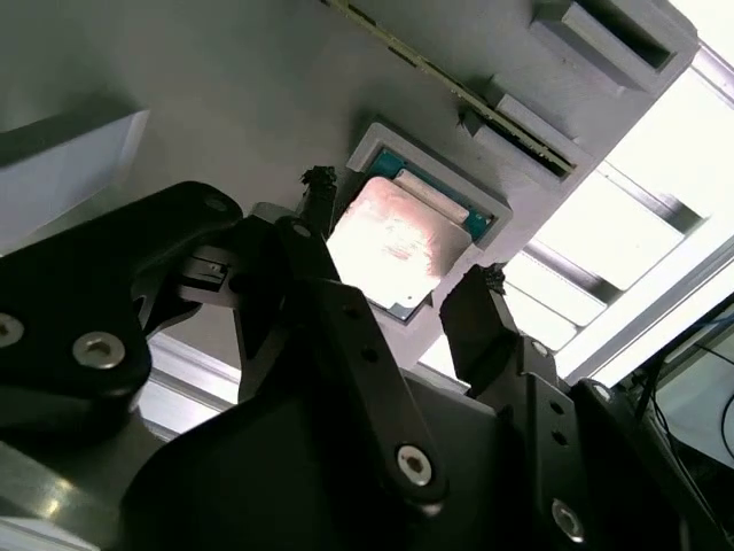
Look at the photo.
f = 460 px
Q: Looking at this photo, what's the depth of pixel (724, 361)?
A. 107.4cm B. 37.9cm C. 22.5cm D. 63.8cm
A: A
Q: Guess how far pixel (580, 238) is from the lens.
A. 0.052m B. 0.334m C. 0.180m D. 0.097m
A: C
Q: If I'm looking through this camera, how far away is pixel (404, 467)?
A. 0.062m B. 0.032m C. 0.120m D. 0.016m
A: A
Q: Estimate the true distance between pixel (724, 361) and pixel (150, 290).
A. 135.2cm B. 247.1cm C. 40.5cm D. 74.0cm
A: A
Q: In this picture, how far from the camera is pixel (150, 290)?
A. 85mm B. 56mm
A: A
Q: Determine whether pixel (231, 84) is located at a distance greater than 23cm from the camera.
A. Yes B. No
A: B
